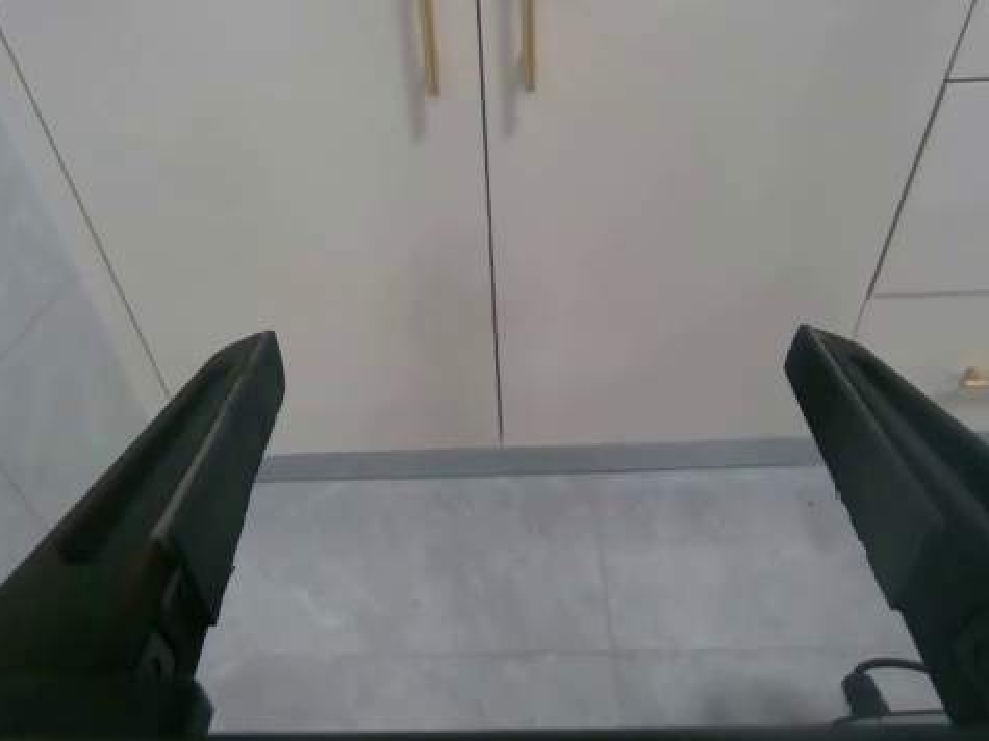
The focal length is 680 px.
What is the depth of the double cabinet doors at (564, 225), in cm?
69.1
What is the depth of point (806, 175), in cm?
65.0
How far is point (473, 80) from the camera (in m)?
0.59
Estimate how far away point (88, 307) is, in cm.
72.1
